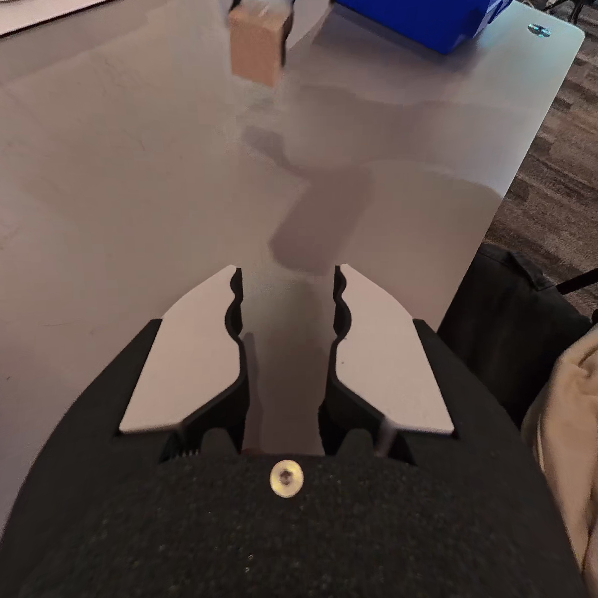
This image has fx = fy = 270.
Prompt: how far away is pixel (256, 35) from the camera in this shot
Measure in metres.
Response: around 0.193 m

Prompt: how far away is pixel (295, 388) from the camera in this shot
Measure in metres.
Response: around 0.167 m

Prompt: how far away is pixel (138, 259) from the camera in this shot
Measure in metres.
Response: around 0.185 m

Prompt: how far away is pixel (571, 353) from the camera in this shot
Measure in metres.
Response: around 0.326 m

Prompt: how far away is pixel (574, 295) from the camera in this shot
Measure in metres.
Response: around 1.175 m

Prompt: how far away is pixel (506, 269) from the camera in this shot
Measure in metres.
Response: around 0.412 m

